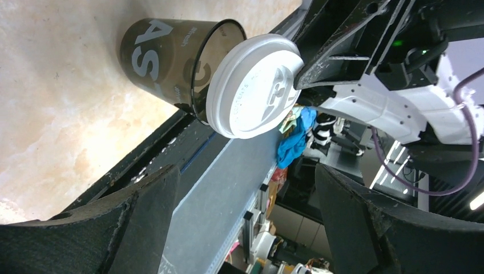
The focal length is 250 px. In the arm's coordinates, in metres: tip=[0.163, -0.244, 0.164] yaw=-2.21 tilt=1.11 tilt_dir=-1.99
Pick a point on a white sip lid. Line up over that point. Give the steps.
White sip lid: at (253, 95)
Spot straight below the gripper: (81, 108)
Error right in the picture ≈ 0.047 m
Error up in the picture ≈ 0.022 m
Picture right, in the arm's axes = (cos(yaw), sin(yaw)) = (cos(-2.21), sin(-2.21)) = (-0.597, -0.803)
Picture up, in the arm's axes = (-sin(yaw), cos(yaw)) = (0.803, -0.597)
Move = error right × picture right + error up × picture up = 0.047 × (-0.597, -0.803) + 0.022 × (0.803, -0.597) = (-0.010, -0.051) m
New position = tip + move = (0.163, -0.244) + (-0.010, -0.051) = (0.153, -0.295) m
Length of the move = √((-0.010)² + (-0.051)²) = 0.052 m
Already lined up (within 0.02 m)? 0.052 ≥ 0.02, so no
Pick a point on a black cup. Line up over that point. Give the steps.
Black cup: at (173, 51)
Spot straight below the gripper: (81, 108)
Error right in the picture ≈ 0.042 m
Error up in the picture ≈ 0.045 m
Picture right, in the arm's axes = (cos(yaw), sin(yaw)) = (cos(-2.21), sin(-2.21)) = (-0.597, -0.803)
Picture up, in the arm's axes = (-sin(yaw), cos(yaw)) = (0.803, -0.597)
Move = error right × picture right + error up × picture up = 0.042 × (-0.597, -0.803) + 0.045 × (0.803, -0.597) = (0.011, -0.061) m
New position = tip + move = (0.163, -0.244) + (0.011, -0.061) = (0.174, -0.305) m
Length of the move = √(0.011² + (-0.061)²) = 0.062 m
Already lined up (within 0.02 m)? 0.062 ≥ 0.02, so no
